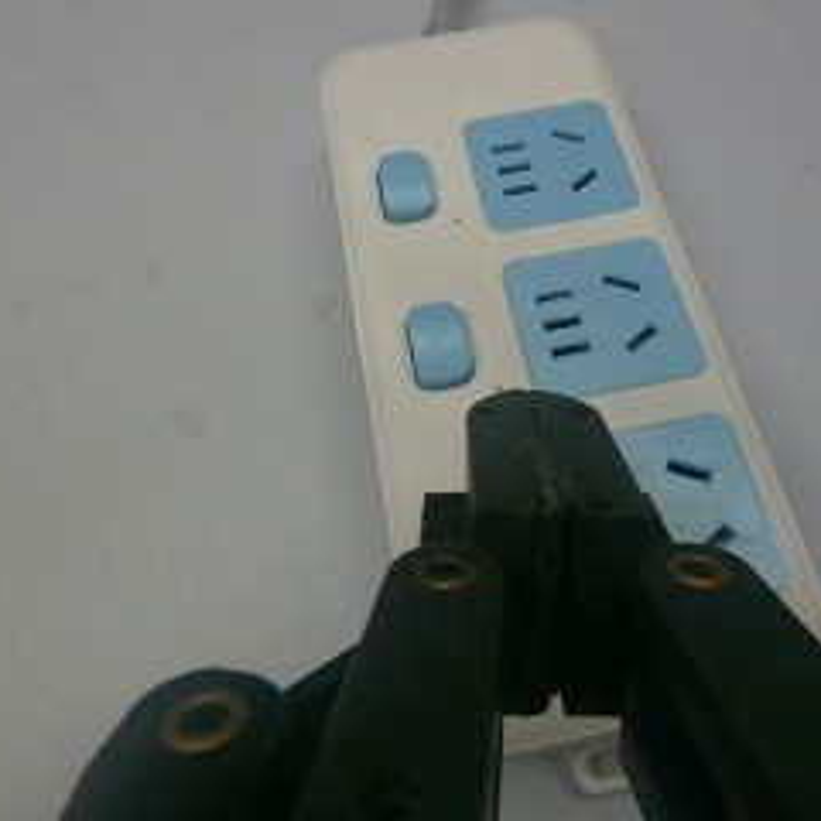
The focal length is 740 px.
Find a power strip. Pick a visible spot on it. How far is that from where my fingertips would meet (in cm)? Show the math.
Where the fingertips would meet: pixel (518, 467), depth ≈ 11.2 cm
Power strip: pixel (525, 282), depth ≈ 15.3 cm
Ahead = object depth - fingertip depth = 15.3 - 11.2 = 4.1 cm
Right of the fingertips ≈ 0.5 cm
Down from the fingertips ≈ -3.5 cm
Straight-line distance = sqrt(ahead^2 + right^2 + down^2) = sqrt(4.1^2 + 0.5^2 + (-3.5)^2) = 5.4 cm
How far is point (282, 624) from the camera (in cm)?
15.4
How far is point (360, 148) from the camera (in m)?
0.172
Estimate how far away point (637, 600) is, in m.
0.072
